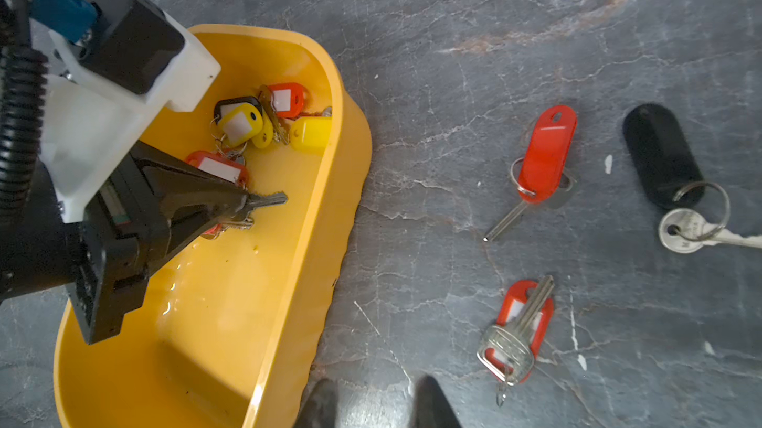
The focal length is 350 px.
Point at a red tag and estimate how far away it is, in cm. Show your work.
Location: (541, 172)
Edge pixels: (532, 202), (560, 105)
Apparent size = √((560 - 532)² + (202 - 105)²) = 101 px
Physical size ≈ 4.9 cm
Depth = focal length × physical size / apparent size = 350 × 4.9 / 101 = 17.0 cm
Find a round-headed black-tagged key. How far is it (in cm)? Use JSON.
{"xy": [667, 168], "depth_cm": 16.1}
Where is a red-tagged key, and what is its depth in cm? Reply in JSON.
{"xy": [289, 91], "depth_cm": 24.8}
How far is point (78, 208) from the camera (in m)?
0.151
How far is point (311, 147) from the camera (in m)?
0.239
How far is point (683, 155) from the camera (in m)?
0.160
